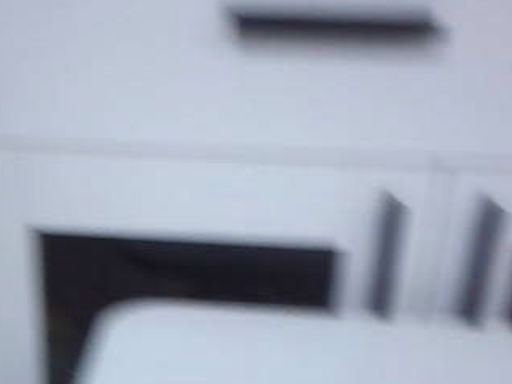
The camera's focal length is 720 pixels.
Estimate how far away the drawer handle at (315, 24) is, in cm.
50.5
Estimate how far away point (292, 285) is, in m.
0.616
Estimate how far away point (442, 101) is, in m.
0.544
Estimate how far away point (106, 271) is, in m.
0.619
